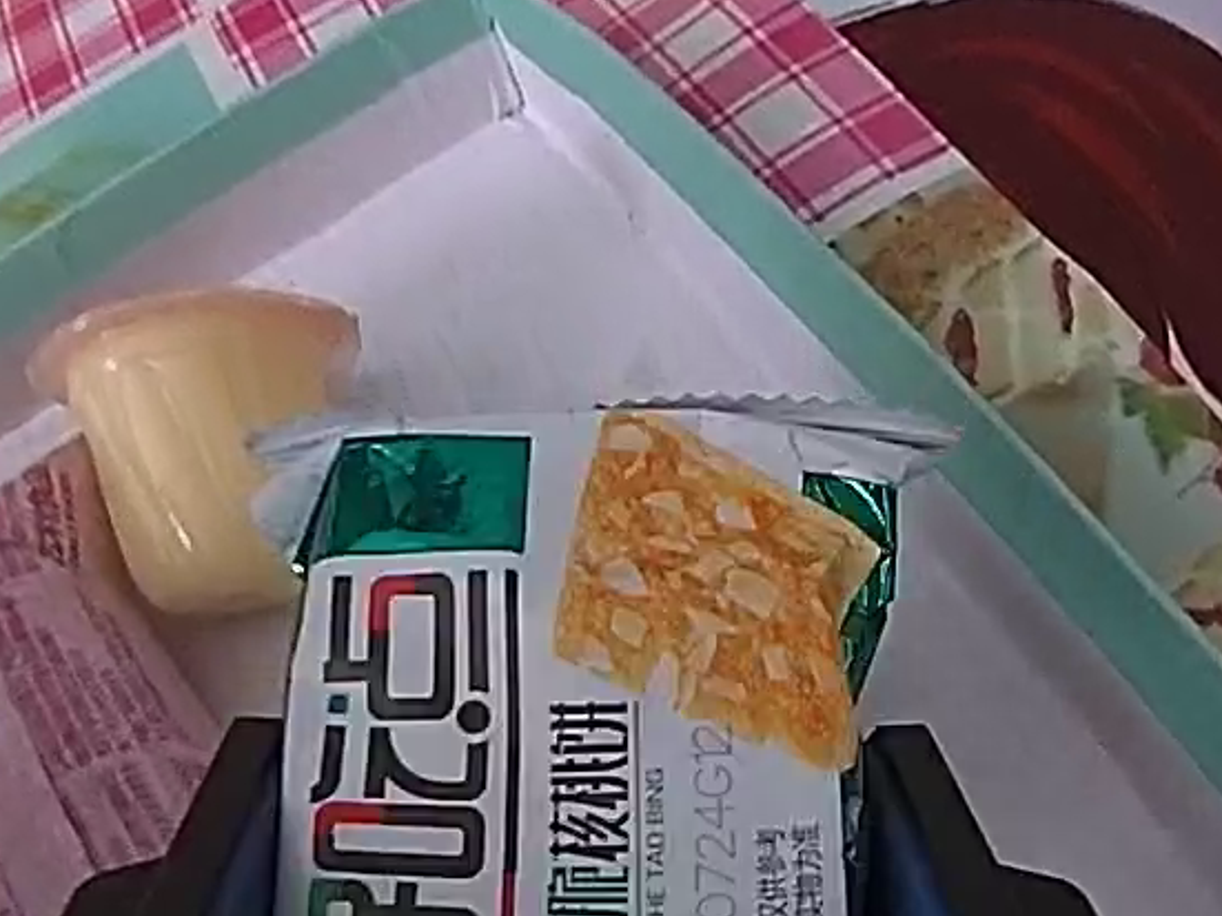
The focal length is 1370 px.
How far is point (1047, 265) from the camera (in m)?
0.190
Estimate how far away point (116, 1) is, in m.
0.281
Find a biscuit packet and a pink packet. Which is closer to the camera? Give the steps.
Biscuit packet: pixel (568, 715), depth: about 10.9 cm
Pink packet: pixel (41, 735), depth: about 15.1 cm
Depths: 10.9 < 15.1
Answer: biscuit packet
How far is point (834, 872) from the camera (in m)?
0.101
